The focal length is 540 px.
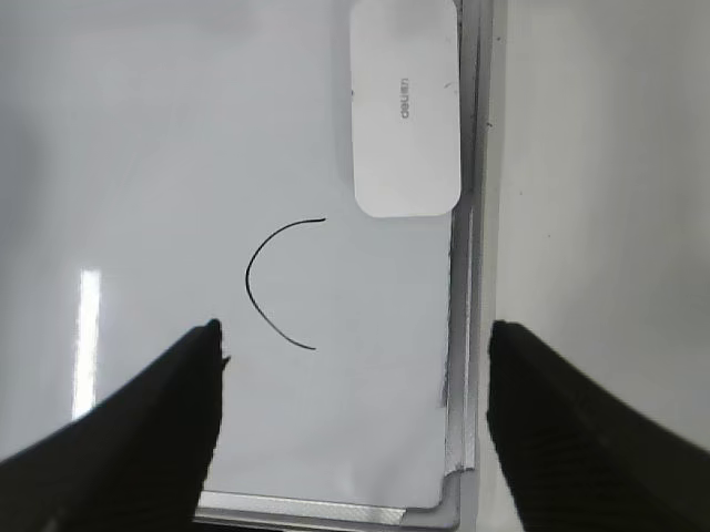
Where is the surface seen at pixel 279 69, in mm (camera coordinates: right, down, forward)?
(-50, -114, 351)

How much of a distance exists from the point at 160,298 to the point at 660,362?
313mm

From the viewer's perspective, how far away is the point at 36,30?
0.372 m

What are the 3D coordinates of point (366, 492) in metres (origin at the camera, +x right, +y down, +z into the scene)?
(0.006, 0.152, 0.336)

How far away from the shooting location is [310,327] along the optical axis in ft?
1.135

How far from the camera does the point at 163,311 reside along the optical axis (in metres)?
0.356

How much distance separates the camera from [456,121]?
0.306 metres

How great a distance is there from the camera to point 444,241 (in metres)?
0.337

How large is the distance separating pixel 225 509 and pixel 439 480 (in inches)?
5.31

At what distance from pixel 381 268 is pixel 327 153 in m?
0.081

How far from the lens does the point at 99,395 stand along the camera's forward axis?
0.359 m

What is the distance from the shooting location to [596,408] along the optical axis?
0.082m

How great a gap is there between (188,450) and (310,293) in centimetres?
25.0

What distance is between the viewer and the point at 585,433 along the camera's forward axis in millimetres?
77

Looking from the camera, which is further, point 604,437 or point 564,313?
point 564,313

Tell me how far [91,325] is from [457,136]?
264mm

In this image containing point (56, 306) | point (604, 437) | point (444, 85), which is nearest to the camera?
point (604, 437)

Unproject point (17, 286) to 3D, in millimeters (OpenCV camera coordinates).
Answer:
(-228, 27, 369)

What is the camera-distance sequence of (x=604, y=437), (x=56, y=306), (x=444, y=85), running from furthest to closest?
(x=56, y=306), (x=444, y=85), (x=604, y=437)

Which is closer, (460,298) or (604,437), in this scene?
(604,437)

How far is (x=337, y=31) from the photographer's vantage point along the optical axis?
1.141 ft

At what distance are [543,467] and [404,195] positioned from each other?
230 millimetres
